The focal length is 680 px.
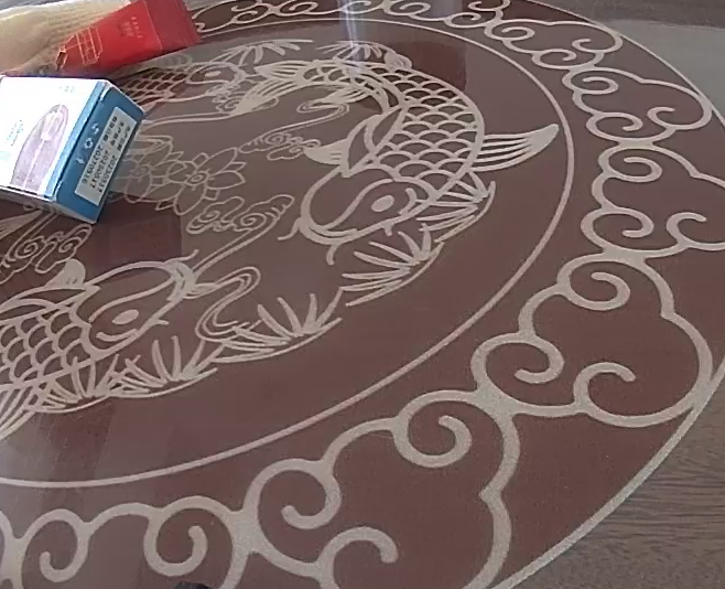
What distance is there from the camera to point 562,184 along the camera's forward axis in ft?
0.606

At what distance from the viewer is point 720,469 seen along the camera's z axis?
0.117 meters

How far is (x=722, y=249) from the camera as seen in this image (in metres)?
0.158

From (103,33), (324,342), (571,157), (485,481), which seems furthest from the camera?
(103,33)

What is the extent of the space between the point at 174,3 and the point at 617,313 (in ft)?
0.830

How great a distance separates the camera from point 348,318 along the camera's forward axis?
16.1 centimetres

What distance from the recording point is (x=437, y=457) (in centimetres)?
13.1

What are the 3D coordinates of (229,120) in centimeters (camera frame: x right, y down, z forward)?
(-5.0, -6.3, 24.0)

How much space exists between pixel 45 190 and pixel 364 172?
99 mm

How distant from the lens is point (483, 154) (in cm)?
19.9

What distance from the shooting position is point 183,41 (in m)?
0.293

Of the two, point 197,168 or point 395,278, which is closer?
point 395,278

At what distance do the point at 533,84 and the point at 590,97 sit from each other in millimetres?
21

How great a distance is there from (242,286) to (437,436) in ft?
0.228

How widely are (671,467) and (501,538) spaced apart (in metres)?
0.037

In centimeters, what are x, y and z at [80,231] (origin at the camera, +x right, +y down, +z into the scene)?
(-9.3, -2.3, 21.0)

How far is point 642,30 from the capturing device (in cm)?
25.4

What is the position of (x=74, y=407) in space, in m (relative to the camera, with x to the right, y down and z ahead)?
(-0.073, 0.026, 0.158)

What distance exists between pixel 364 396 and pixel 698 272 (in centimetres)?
8.8

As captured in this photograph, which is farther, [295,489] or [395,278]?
[395,278]

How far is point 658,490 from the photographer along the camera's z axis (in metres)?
0.117

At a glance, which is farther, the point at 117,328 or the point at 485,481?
the point at 117,328

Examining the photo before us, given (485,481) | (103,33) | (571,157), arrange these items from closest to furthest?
(485,481), (571,157), (103,33)
